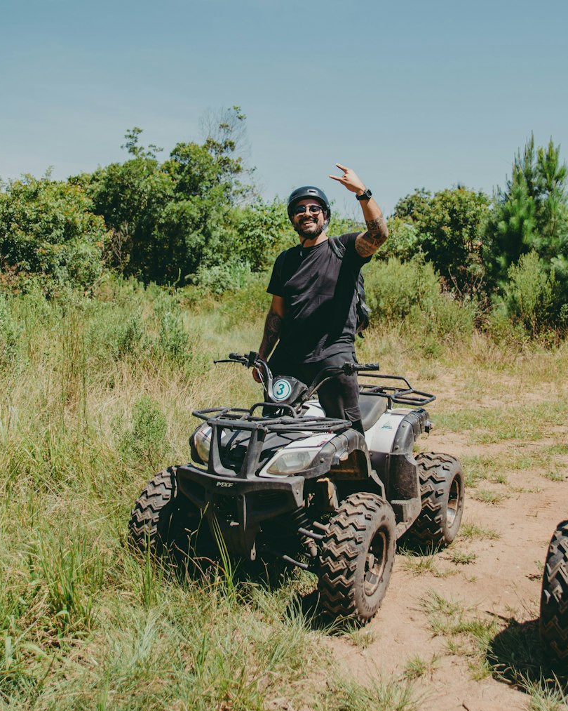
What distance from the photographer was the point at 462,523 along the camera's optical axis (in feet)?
15.0

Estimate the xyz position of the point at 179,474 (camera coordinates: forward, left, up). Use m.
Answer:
(3.23, 0.51, -0.57)

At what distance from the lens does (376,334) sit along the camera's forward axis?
1253cm

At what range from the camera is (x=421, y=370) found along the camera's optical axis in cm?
1057

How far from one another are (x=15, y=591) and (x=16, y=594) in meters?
0.02

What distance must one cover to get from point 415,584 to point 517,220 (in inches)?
451

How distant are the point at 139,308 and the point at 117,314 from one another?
0.57 metres

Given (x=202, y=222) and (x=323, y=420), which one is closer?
(x=323, y=420)

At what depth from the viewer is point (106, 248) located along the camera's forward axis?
59.4ft

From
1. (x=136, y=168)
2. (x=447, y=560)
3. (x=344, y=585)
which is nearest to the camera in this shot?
(x=344, y=585)

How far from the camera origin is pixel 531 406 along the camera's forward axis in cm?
835

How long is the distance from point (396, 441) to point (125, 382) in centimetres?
335

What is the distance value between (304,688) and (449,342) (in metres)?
10.2

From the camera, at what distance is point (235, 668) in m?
2.67

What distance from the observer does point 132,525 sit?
11.3ft

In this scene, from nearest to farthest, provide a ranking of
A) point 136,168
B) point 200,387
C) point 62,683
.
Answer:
point 62,683 → point 200,387 → point 136,168

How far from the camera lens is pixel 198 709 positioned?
242 cm

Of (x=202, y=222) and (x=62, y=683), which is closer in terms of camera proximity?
(x=62, y=683)

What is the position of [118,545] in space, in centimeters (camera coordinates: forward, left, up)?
(353, 88, -101)

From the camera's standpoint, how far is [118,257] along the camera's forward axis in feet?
60.8

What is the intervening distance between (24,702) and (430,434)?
532cm

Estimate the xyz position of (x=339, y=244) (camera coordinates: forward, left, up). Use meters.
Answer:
(3.77, -0.31, 0.63)

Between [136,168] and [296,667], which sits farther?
[136,168]
